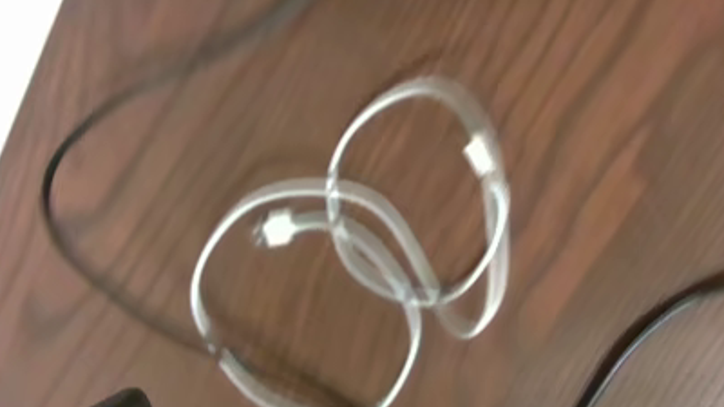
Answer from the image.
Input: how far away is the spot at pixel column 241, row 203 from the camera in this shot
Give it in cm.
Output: 34.9 cm
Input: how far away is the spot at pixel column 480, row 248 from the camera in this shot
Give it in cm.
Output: 29.3 cm
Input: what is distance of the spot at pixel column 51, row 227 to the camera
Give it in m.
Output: 0.408 m
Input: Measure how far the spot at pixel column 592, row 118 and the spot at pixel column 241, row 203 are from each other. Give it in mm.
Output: 199 mm
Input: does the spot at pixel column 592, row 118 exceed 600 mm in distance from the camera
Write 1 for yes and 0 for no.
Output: 0
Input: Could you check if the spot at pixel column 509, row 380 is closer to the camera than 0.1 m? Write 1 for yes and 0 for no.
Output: 0
